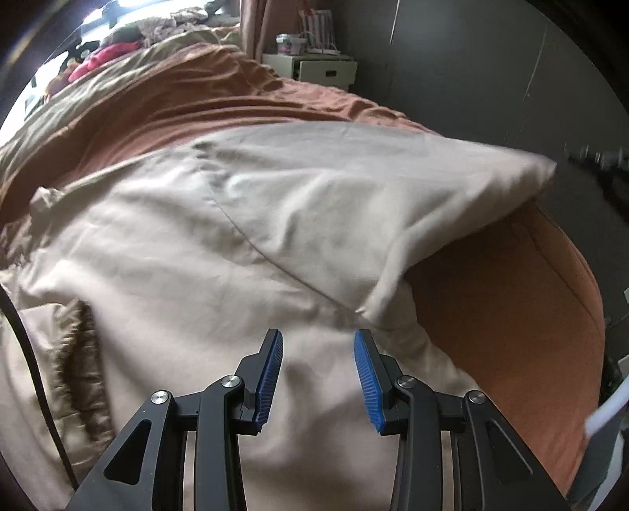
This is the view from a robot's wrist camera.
Between the point at (269, 382) and the point at (298, 105), the one lying at greater depth is the point at (298, 105).
The distance from the camera to the point at (434, 359) is 11.3 centimeters.
The picture puts the point at (131, 304) at a depth of 12.9 centimeters.
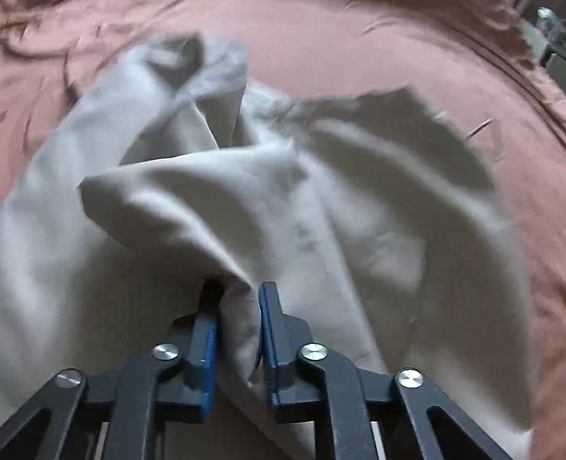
Between the point at (245, 211) and the point at (405, 232), the one lying at greater depth is the point at (405, 232).
The distance from the camera to the point at (133, 200) is 10.1 centimeters.
The picture puts the point at (342, 331) at a depth of 12.9 centimeters.
